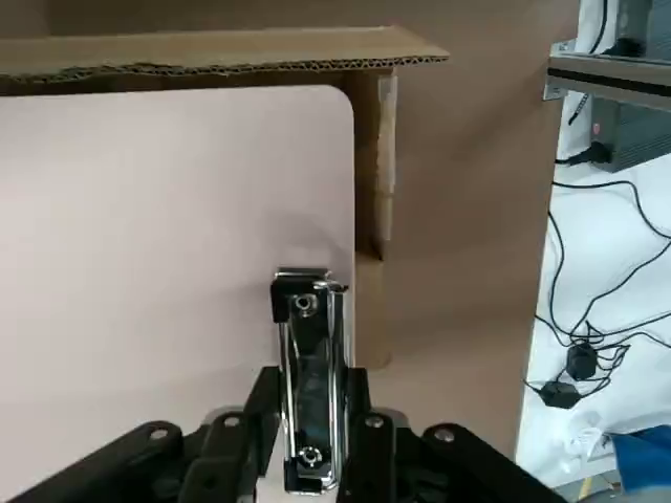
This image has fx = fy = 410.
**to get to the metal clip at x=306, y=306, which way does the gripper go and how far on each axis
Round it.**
Left 0.00m, up 0.03m, forward 0.00m.

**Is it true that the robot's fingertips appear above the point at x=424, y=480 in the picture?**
Yes.

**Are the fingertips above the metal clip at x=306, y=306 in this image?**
No.

